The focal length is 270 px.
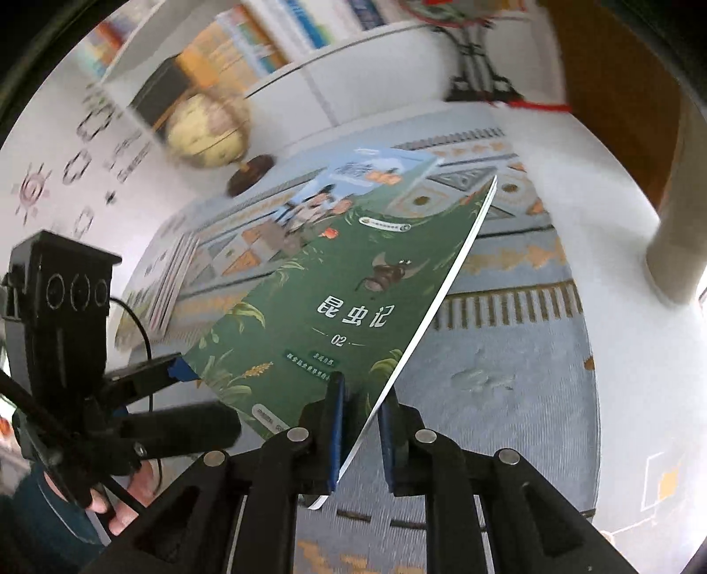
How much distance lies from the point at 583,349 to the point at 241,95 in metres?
0.651

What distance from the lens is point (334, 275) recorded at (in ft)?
0.698

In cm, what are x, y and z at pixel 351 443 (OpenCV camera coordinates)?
(-0.2, 5.3, 10.0)

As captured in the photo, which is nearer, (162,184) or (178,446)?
(178,446)

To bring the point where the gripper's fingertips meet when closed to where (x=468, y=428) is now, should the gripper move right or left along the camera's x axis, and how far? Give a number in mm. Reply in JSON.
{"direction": "right", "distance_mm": 71}

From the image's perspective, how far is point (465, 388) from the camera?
6.56 inches

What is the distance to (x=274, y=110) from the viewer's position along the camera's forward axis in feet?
1.552

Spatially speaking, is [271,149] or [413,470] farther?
[271,149]

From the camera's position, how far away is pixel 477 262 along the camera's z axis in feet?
0.682

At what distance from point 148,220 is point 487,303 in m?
2.071

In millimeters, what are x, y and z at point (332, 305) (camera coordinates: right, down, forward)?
(-17, -4, 191)

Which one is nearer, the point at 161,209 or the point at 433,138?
the point at 433,138

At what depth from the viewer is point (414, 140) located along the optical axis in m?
0.344

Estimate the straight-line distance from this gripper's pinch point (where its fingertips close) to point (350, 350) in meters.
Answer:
0.032

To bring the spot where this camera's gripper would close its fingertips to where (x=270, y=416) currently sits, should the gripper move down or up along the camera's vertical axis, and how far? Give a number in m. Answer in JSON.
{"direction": "down", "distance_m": 0.024}

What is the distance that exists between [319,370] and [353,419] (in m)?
0.051

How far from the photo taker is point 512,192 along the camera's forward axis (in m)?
0.226

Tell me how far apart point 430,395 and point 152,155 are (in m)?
2.320

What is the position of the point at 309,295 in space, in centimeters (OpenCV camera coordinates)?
(-3.5, -1.2, 20.3)

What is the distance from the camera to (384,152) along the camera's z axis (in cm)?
34.6

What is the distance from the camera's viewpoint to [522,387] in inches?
5.88

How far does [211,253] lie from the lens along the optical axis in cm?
42.4

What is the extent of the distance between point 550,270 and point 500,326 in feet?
0.219

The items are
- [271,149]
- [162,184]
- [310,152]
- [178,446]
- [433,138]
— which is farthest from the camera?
[162,184]

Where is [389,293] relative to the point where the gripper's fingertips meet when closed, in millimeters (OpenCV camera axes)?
(21, -48, 47)

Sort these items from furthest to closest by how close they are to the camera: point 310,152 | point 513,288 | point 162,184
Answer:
point 162,184
point 310,152
point 513,288

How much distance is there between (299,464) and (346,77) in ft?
2.022
